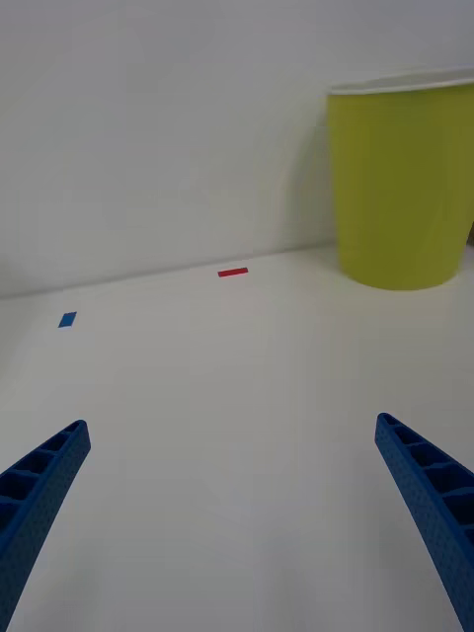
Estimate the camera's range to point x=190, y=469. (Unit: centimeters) 29.7 centimeters.
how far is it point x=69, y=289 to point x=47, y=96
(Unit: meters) 0.269 meters.
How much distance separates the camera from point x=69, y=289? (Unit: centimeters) 61.1 centimeters.
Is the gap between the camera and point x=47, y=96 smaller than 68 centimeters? Yes.
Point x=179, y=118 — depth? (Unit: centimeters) 50.7 centimeters.
